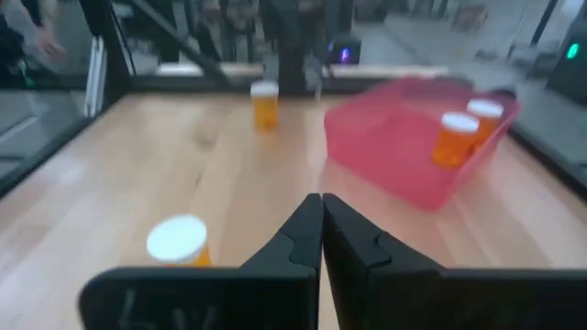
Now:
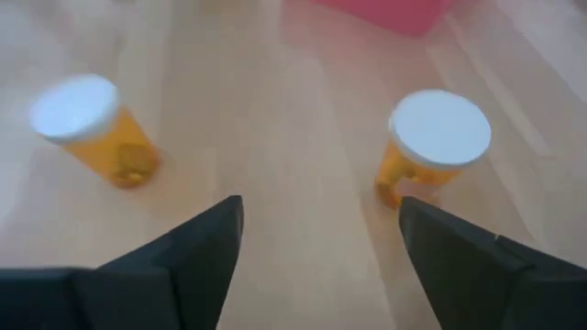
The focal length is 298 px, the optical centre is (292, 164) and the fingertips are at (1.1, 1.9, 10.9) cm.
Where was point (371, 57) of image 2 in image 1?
[391, 221]
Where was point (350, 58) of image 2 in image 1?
[374, 219]
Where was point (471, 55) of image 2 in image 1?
[475, 234]
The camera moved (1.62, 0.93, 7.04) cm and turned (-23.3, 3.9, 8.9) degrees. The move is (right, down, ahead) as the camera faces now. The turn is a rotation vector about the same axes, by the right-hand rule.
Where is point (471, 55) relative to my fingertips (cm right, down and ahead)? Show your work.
Match in image 1: (475, 234)
Lens distortion: small, but the parallax is too slight for a reliable depth
Depth ≈ 26.6 cm
Right of the camera ≈ 16.2 cm
Down from the camera ≈ -9.9 cm
From the fingertips = (right, down, depth) - fingertips = (16.2, -9.9, 26.6) - (1.1, 1.9, 10.9) = (15.1, -11.8, 15.7) cm
Is that point where the fingertips would close? no
